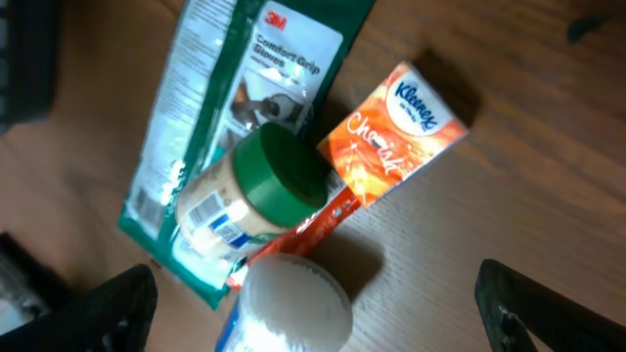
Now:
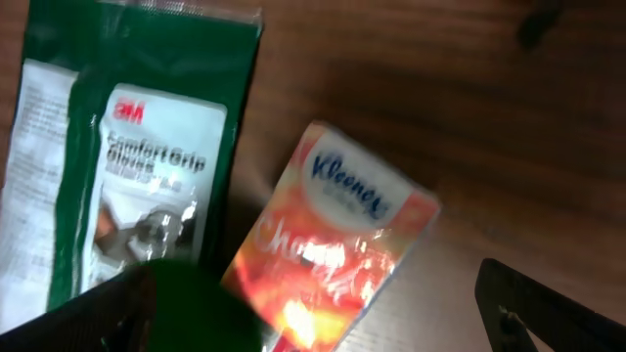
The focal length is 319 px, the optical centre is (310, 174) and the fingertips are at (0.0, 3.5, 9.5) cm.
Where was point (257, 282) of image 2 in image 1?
[342, 150]
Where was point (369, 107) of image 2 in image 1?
[444, 58]
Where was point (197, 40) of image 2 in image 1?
out of view
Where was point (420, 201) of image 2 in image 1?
[456, 125]
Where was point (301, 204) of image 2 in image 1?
[383, 110]
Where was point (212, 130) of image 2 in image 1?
[330, 49]
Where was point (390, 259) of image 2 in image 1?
[426, 155]
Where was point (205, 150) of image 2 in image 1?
[322, 61]
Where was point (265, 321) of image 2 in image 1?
[339, 174]
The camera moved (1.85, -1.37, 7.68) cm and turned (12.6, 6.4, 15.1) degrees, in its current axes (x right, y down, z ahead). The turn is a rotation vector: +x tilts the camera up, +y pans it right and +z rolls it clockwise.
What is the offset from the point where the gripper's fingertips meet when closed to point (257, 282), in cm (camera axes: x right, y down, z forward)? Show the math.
In image 1: (342, 150)
Lens distortion: small
Without the rotation = (342, 150) rotated by (-12.6, -6.4, -15.1) degrees = (309, 217)
Disparity in y = 217 − 282 = -65 px
Pixels from centre = 217 − 174 = 43 px
Depth = (focal length × move down − pixels from centre × move ahead) / disparity = (319 × (-1.37) − 43 × 7.68) / (-65) = (-437.03 − 330.24) / (-65) = -767.27 / (-65) = 11.8 cm
Right of the camera = (x − centre x) × depth / focal length = (257 − 310) × 11.8 / 319 = -2.0 cm
Down from the camera = (y − centre y) × depth / focal length = (282 − 174) × 11.8 / 319 = 4.0 cm
From the fingertips = (right, down, depth) − fingertips = (-2.0, 4.0, 11.8) − (0.0, 3.5, 9.5) = (-2.0, 0.5, 2.3) cm
Between the fingers? no
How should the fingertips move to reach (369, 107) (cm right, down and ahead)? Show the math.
In image 1: (444, 58)
Lens distortion: small
Without the rotation = (444, 58) rotated by (-12.6, -6.4, -15.1) degrees = (375, 111)
Disparity in x = 375 − 369 = 6 px, too small to triangulate
Estimated depth ≈ 13.2 cm
Right of the camera = (x − centre x) × depth / focal length = (369 − 310) × 13.2 / 319 = 2.4 cm
Down from the camera = (y − centre y) × depth / focal length = (107 − 174) × 13.2 / 319 = -2.8 cm
From the fingertips = (right, down, depth) − fingertips = (2.4, -2.8, 13.2) − (0.0, 3.5, 9.5) = (2.4, -6.3, 3.7) cm
Between the fingers? no
